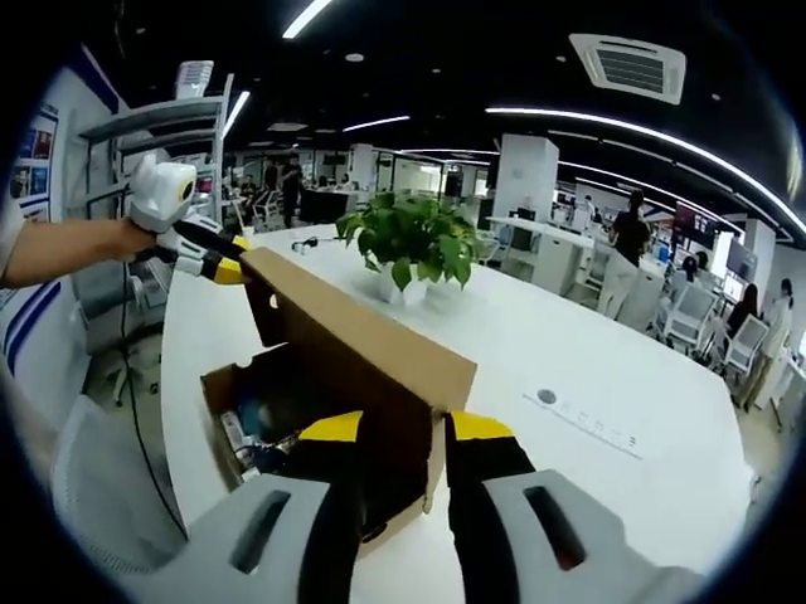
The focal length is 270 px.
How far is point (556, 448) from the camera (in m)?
0.318
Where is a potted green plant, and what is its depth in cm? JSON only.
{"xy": [418, 242], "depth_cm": 61.0}
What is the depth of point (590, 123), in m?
2.875
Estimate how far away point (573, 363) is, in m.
0.522
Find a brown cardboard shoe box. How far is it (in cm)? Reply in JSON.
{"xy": [320, 368], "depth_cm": 33.4}
